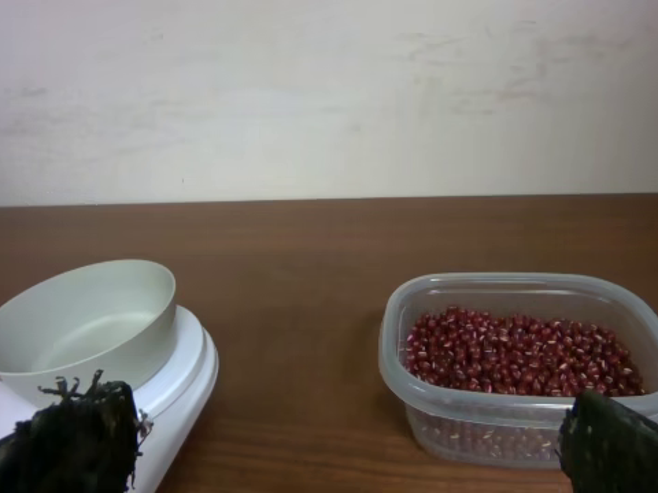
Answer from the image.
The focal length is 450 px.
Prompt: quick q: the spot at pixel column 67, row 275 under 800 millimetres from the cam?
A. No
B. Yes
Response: B

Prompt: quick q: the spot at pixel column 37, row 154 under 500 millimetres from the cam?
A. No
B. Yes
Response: A

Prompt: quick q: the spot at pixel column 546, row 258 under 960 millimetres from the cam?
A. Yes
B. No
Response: A

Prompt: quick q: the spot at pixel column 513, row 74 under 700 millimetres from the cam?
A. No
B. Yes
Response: B

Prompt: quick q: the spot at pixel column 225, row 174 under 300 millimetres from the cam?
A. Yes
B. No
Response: B

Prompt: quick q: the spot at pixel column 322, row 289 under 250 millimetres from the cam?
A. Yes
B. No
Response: B

